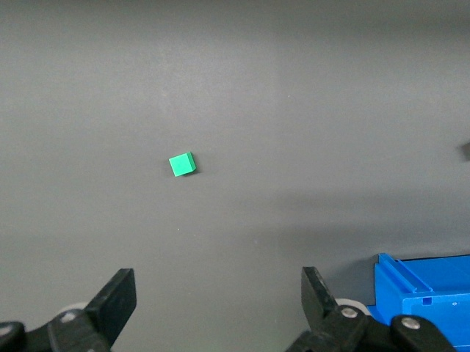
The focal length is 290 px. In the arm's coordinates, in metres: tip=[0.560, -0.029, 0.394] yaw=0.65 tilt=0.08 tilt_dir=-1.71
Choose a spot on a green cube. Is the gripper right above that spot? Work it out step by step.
Green cube: pixel (182, 164)
Going straight down, the gripper lands at: (243, 181)
Gap right in the picture ≈ -0.112 m
Gap up in the picture ≈ 0.038 m
Picture right, in the arm's axes = (cos(yaw), sin(yaw)) = (cos(0.65), sin(0.65)) = (0.796, 0.605)
Picture up, in the arm's axes = (-sin(yaw), cos(yaw)) = (-0.605, 0.796)
Move = gap right × picture right + gap up × picture up = -0.112 × (0.796, 0.605) + 0.038 × (-0.605, 0.796) = (-0.112, -0.038) m
Goal = tip + move = (0.560, -0.029) + (-0.112, -0.038) = (0.448, -0.067) m
Length of the move = √((-0.112)² + (-0.038)²) = 0.118 m
Lined up (within 0.02 m)? 0.118 ≥ 0.02, so no
